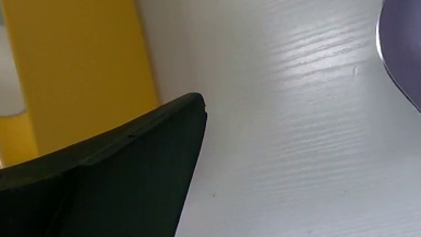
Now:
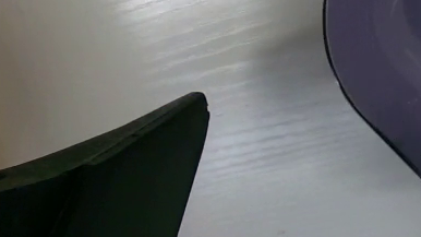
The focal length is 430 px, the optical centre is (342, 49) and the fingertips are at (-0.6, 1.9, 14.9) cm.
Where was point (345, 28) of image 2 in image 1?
[391, 37]
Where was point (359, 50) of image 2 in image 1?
[399, 52]
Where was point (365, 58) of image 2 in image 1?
[403, 58]
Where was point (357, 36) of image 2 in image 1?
[398, 44]
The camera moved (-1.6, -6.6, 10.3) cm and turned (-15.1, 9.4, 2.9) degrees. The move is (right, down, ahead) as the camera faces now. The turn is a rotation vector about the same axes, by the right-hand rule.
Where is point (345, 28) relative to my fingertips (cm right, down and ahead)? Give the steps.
Match in image 1: (391, 37)
Lens distortion: small
Corrected for the turn = (391, 37) rotated by (15.1, -9.4, -2.9) degrees = (317, -81)
Shift in y = -81 - 28 = -109 px
Pixels from centre = -81 - 49 = -130 px
Depth = (focal length × move down - pixels from centre × move ahead) / shift = (430 × (-6.6) - (-130) × 10.3) / (-109) = (-2838 - (-1339)) / (-109) = -1499 / (-109) = 13.8 cm
Right of the camera = (x - centre x) × depth / focal length = (345 - 342) × 13.8 / 430 = 0.1 cm
Down from the camera = (y - centre y) × depth / focal length = (28 - 49) × 13.8 / 430 = -0.7 cm
From the fingertips = (right, down, depth) - fingertips = (0.1, -0.7, 13.8) - (-0.6, 1.9, 14.9) = (0.7, -2.6, -1.1) cm
Is that point where the fingertips would close? no
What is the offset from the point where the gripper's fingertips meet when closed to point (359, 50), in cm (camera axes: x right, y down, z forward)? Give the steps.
Match in image 1: (399, 52)
Lens distortion: small
Corrected for the turn = (399, 52) rotated by (15.1, -9.4, -2.9) degrees = (326, -65)
Shift in y = -65 - 50 = -115 px
Pixels from centre = -65 - 49 = -114 px
Depth = (focal length × move down - pixels from centre × move ahead) / shift = (430 × (-6.6) - (-114) × 10.3) / (-115) = (-2838 - (-1174.2)) / (-115) = -1663.8 / (-115) = 14.5 cm
Right of the camera = (x - centre x) × depth / focal length = (359 - 342) × 14.5 / 430 = 0.6 cm
Down from the camera = (y - centre y) × depth / focal length = (50 - 49) × 14.5 / 430 = 0.0 cm
From the fingertips = (right, down, depth) - fingertips = (0.6, 0.0, 14.5) - (-0.6, 1.9, 14.9) = (1.2, -1.9, -0.4) cm
Is that point where the fingertips would close? maybe
